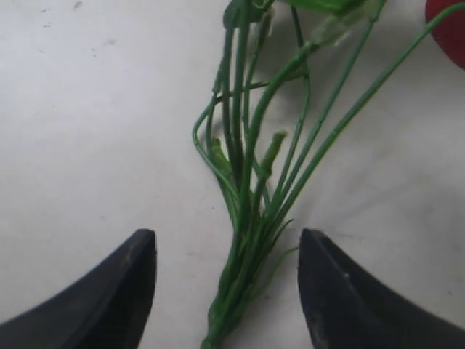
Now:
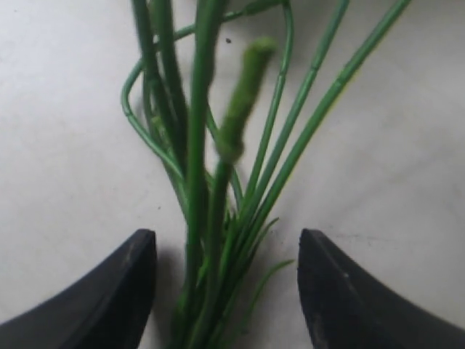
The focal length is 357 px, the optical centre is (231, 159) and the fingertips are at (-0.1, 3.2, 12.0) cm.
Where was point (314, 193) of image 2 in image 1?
[321, 202]
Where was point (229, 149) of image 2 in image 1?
[265, 174]
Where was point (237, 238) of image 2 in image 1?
[264, 229]
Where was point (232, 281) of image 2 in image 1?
[260, 256]
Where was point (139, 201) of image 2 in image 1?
[200, 203]
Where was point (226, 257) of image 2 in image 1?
[257, 241]
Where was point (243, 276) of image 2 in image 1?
[267, 255]
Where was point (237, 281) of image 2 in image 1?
[263, 256]
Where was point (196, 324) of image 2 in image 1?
[235, 283]
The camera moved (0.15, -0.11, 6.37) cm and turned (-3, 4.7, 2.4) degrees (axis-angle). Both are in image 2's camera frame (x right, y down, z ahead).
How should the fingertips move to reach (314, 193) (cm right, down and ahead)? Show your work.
Same point in image 1: (321, 202)
Lens distortion: small
With the camera's turn undone = (321, 202) rotated by (3, -4.7, -2.4) degrees = (291, 179)
Disparity in x = 291 - 314 = -23 px
Pixels from centre = 291 - 231 = 60 px
Depth = (focal length * move right - pixels from centre * move ahead) / disparity = (357 * 0.15 - 60 * 6.37) / (-23) = (53.55 - 382.2) / (-23) = -328.65 / (-23) = 14.3 cm
Right of the camera = (x - centre x) * depth / focal length = (314 - 231) * 14.3 / 357 = 3.3 cm
Down from the camera = (y - centre y) * depth / focal length = (193 - 159) * 14.3 / 357 = 1.4 cm
From the fingertips = (right, down, depth) - fingertips = (3.3, 1.4, 14.3) - (-0.1, 3.2, 12.0) = (3.4, -1.8, 2.3) cm
If I closed now, would that point be between the fingertips? no
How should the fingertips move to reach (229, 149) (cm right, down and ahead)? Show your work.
Same point in image 1: (265, 174)
Lens distortion: small
With the camera's turn undone = (265, 174) rotated by (3, -4.7, -2.4) degrees = (236, 154)
Disparity in x = 236 - 229 = 7 px, too small to triangulate
Depth by eye ≈ 6.8 cm
Right of the camera = (x - centre x) * depth / focal length = (229 - 231) * 6.8 / 357 = 0.0 cm
Down from the camera = (y - centre y) * depth / focal length = (149 - 159) * 6.8 / 357 = -0.2 cm
From the fingertips = (right, down, depth) - fingertips = (0.0, -0.2, 6.8) - (-0.1, 3.2, 12.0) = (0.1, -3.4, -5.2) cm
If I closed now, would that point be between the fingertips? no
